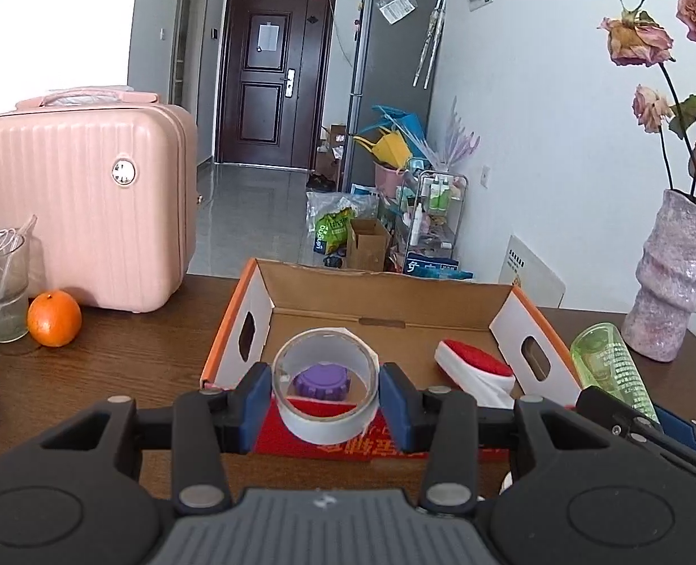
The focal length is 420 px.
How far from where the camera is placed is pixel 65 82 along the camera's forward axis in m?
2.055

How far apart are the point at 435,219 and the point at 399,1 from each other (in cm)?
167.1

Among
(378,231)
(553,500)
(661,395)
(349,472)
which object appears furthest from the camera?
(378,231)

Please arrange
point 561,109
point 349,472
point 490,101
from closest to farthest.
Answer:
point 349,472 → point 561,109 → point 490,101

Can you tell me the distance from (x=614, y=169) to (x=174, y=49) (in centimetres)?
324.5

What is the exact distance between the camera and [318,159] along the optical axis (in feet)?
14.098

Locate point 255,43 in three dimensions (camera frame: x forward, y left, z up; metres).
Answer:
(3.968, 0.977, 2.574)

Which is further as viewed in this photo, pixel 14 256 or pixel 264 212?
pixel 264 212

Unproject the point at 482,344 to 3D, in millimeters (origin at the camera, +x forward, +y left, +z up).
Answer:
(505, -167, -78)

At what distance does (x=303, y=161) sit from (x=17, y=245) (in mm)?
4436

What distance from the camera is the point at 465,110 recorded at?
6.800 feet

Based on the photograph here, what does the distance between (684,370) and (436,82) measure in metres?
2.659

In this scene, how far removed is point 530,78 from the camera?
1.355 m

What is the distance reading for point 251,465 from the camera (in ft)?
0.998

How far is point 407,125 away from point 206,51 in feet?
8.082

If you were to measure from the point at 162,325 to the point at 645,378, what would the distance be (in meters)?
0.630

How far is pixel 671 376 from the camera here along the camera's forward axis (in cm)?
47.6

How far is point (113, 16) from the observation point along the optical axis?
1.921 meters

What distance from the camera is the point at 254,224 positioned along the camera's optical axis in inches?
117.76

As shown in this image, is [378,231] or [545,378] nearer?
[545,378]

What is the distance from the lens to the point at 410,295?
50.9 centimetres

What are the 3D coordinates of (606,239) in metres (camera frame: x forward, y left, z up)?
(0.952, -0.676, 0.107)

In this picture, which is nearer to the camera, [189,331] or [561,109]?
[189,331]
